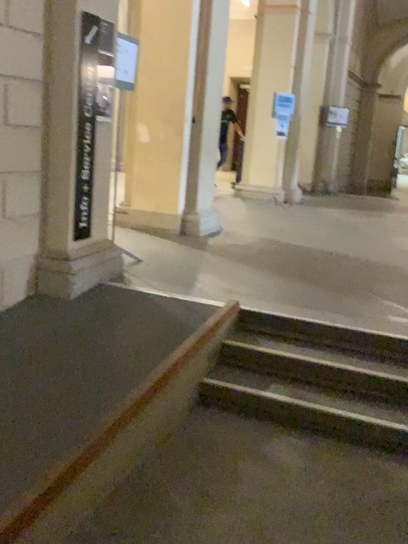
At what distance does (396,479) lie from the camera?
3011 millimetres

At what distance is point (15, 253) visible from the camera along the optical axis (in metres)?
3.93

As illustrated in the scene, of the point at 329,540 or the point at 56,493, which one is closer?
the point at 56,493

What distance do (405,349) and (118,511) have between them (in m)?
2.11

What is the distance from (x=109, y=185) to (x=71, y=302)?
101cm

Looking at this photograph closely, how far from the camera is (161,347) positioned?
3.47 m

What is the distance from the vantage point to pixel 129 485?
2.76 m

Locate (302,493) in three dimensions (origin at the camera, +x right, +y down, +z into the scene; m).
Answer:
(0.43, 0.97, 2.83)

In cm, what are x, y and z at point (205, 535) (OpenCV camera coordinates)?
(1, 102, 249)

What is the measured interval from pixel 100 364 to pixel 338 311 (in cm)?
176

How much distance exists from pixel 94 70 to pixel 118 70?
0.71ft

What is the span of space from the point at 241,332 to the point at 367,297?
1123 mm

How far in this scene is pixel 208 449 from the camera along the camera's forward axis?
3.12m

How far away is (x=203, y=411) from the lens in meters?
3.54

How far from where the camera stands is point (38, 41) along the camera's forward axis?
3834 mm

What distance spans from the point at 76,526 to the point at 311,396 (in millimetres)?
1582

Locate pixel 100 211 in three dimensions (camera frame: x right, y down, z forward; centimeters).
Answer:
(-76, -44, 456)

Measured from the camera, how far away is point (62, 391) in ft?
9.81

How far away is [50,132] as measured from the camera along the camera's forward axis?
13.3ft
